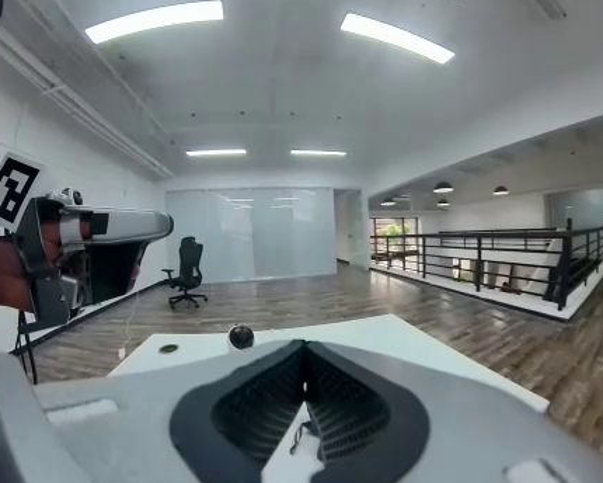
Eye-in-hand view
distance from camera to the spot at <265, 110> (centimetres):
371.4
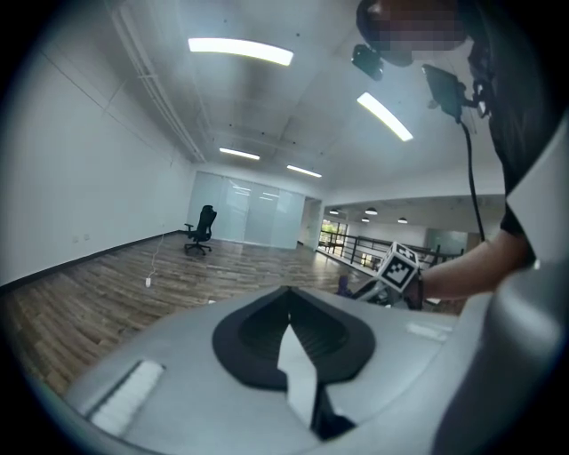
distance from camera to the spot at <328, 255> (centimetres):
488.6
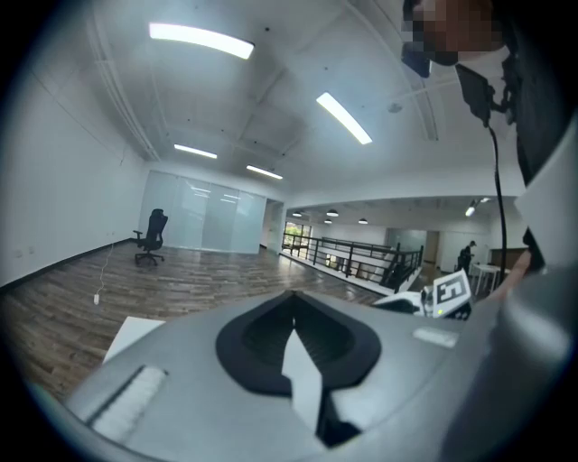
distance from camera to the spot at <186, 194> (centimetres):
357.7
